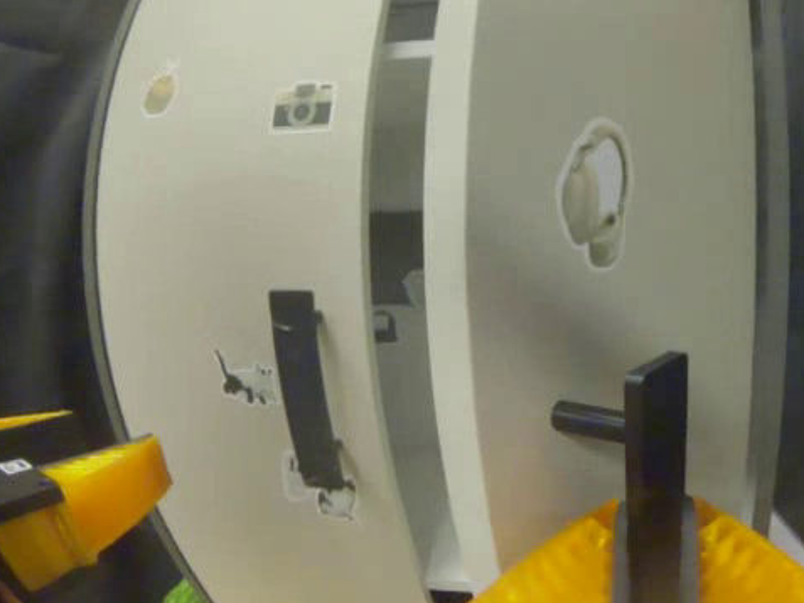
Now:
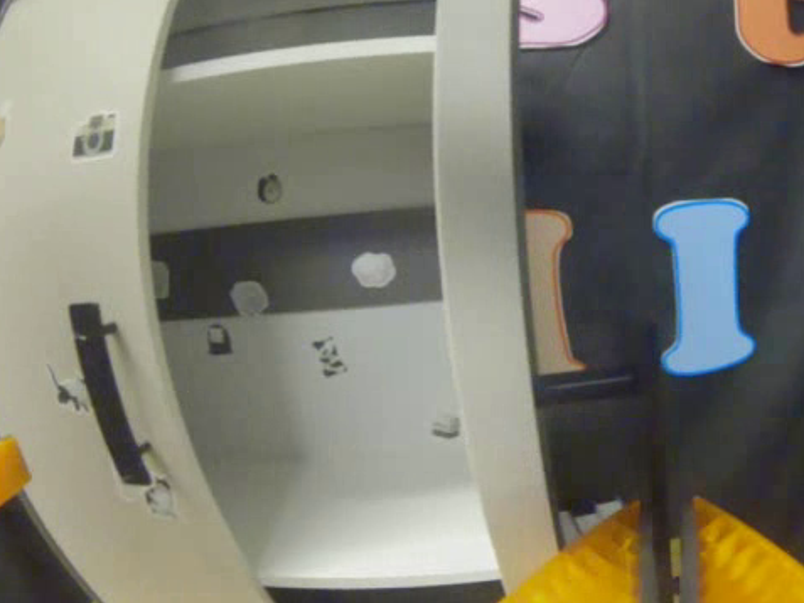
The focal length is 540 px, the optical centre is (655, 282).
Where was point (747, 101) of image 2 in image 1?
out of view
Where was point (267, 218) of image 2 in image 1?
hidden
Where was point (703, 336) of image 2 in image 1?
out of view
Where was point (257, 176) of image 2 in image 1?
hidden
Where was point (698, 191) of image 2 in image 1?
out of view
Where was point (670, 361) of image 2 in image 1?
out of view
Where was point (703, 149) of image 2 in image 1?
out of view
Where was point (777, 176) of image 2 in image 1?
out of view
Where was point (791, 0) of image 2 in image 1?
out of view
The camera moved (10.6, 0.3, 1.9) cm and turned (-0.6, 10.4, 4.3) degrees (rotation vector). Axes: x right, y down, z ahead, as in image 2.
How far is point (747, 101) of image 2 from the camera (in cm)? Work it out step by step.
Match in image 1: out of view, so can't triangulate
Estimated depth ~ 88.0 cm
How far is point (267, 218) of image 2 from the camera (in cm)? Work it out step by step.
Match in image 1: hidden, so can't triangulate
Estimated depth ~ 47.0 cm
